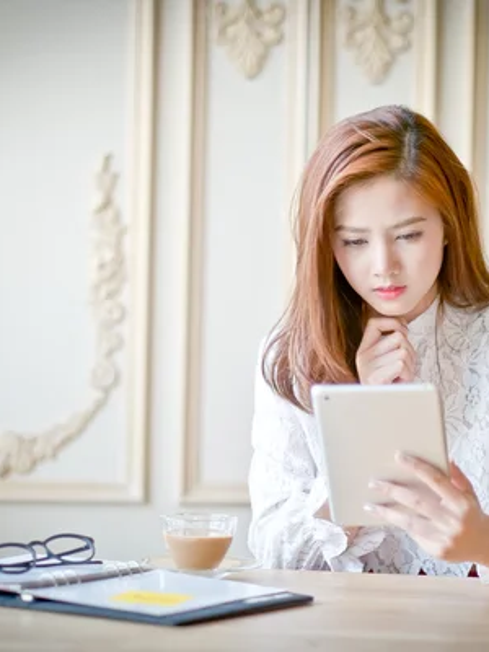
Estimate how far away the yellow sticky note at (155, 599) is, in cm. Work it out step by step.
Opposite edges: (115, 595), (187, 600)
Physical size ≈ 8.5 cm
Size in pixels = √((187 − 115)² + (600 − 595)²) = 72 px
Focal length ≈ 1370 px
Depth = focal length × physical size ÷ size in pixels = 1370 × 8.5 ÷ 72 = 161.7 cm
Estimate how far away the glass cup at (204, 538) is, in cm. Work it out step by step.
Opposite edges: (163, 533), (235, 533)
Physical size ≈ 9.9 cm
Size in pixels = 235 − 163 = 72 px
Depth = focal length × physical size ÷ size in pixels = 1370 × 9.9 ÷ 72 = 188.4 cm
